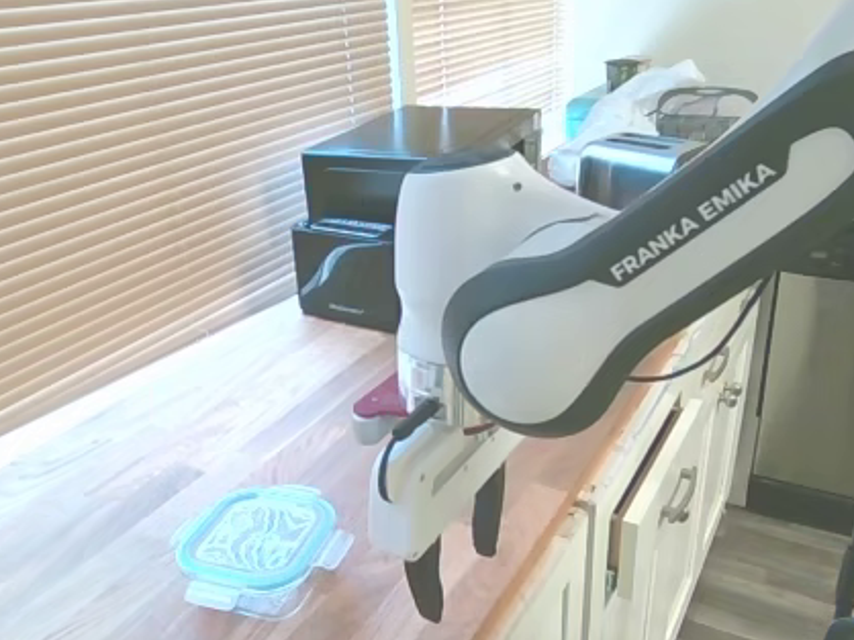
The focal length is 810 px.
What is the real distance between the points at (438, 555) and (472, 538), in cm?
10.7
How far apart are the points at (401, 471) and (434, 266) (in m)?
0.133
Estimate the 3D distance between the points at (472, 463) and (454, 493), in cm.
2.9
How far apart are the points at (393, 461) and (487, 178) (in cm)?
18.6
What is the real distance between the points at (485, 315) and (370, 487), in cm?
17.7
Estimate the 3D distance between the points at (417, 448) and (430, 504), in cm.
4.3
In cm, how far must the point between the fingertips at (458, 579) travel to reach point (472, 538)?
4.2
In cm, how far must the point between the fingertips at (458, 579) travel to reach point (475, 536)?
4.2
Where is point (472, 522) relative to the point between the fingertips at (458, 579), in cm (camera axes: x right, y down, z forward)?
1.3, -4.3, 2.1
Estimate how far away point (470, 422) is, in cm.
55.0
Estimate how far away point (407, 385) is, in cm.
56.0
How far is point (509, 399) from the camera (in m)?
0.414
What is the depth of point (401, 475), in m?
0.521
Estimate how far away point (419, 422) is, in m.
0.535
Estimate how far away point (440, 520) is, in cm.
56.5
